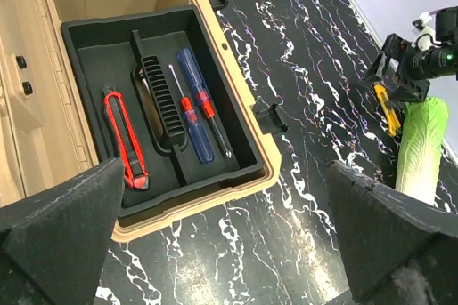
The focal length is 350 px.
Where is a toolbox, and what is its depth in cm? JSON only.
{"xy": [53, 27], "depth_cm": 47.3}
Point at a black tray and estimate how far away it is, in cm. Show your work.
Location: (102, 58)
Edges: (132, 15), (194, 198)
Apparent size = sqrt((194 - 132)**2 + (198 - 15)**2) = 193 px
Actual size ~ 28.1 cm
Distance from the camera = focal length * actual size / apparent size = 350 * 28.1 / 193 = 51.0 cm
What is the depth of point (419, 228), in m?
0.075
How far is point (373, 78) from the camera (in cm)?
73.7
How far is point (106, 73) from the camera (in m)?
0.514
